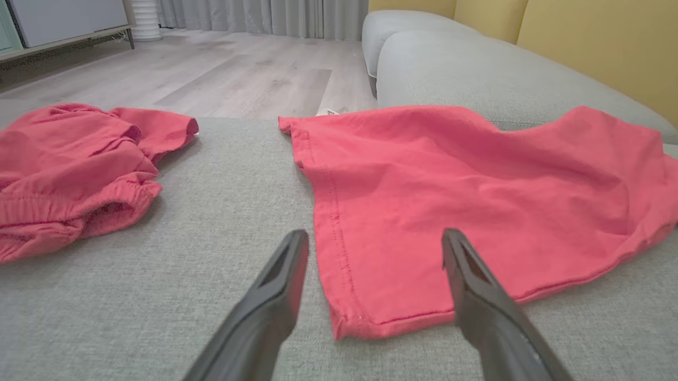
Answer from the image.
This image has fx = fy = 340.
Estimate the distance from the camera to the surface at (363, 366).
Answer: 14.8 centimetres
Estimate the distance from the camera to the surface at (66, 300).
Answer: 18.2 centimetres
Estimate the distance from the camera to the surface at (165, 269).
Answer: 19.8 centimetres
